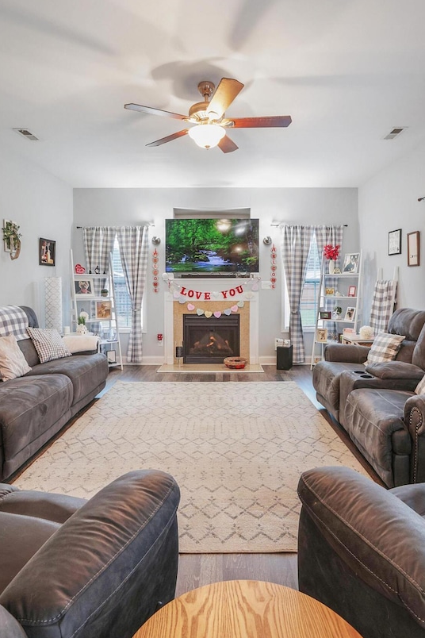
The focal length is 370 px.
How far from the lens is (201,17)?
1.98m

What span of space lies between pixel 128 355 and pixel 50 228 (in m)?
2.16

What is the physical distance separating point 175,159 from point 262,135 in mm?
1211

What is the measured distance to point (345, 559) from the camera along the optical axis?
1126 mm

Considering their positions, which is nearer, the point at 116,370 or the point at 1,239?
the point at 1,239

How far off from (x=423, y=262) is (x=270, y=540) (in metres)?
3.21

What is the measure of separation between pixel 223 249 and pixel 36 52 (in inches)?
143

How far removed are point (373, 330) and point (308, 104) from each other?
2.62 m

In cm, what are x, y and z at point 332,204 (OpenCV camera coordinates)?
(189, -180, 570)

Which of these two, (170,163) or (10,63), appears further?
(170,163)

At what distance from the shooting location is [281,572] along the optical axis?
5.70 feet

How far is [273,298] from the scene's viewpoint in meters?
5.88

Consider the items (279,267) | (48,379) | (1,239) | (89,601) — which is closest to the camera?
(89,601)

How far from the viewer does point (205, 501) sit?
2296mm

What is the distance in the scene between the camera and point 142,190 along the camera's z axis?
576 cm

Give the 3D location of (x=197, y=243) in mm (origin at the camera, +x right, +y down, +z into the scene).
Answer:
(-223, -1169, 5660)

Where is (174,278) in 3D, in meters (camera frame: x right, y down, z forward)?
(-0.59, -0.64, 5.83)

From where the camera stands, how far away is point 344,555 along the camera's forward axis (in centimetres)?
113

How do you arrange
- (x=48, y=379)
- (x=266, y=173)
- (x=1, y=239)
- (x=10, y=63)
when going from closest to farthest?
1. (x=10, y=63)
2. (x=48, y=379)
3. (x=1, y=239)
4. (x=266, y=173)

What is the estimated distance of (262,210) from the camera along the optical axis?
5723 millimetres

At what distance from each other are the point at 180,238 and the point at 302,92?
317cm

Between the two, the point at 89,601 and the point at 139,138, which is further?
the point at 139,138

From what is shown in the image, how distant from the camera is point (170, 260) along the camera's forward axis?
18.8 feet
